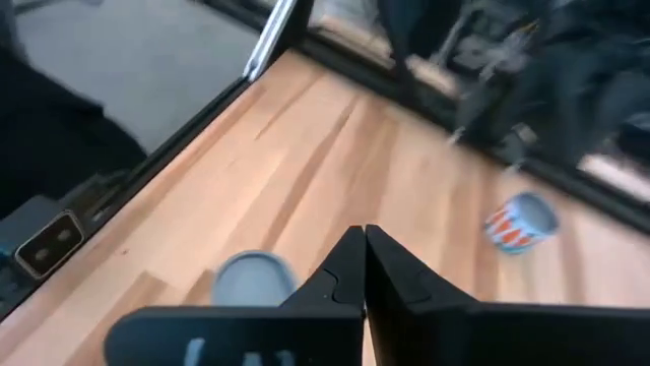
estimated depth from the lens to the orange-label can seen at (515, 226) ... 40.5 centimetres
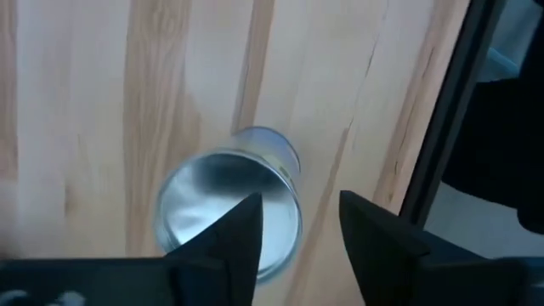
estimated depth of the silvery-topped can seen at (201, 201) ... 11.7 centimetres
